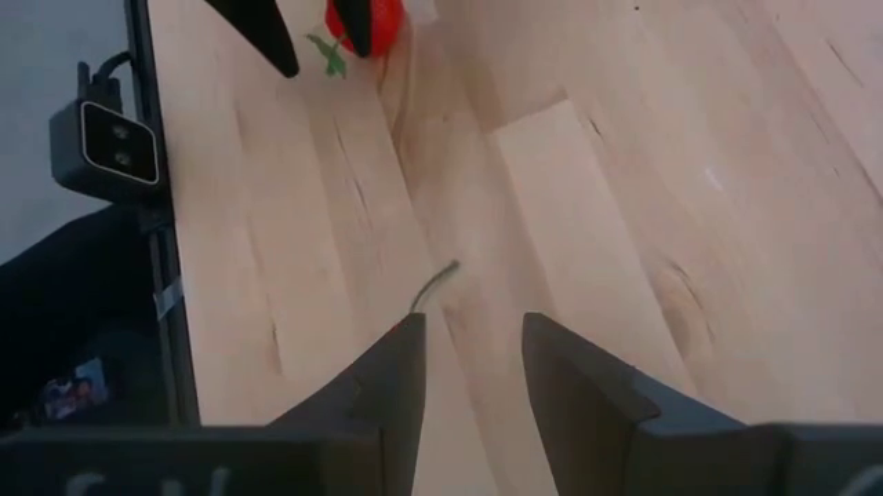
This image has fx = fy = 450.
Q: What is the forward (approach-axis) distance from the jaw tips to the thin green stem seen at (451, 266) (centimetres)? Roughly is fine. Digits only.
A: 11
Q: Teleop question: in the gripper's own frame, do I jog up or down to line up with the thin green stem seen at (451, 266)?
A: down
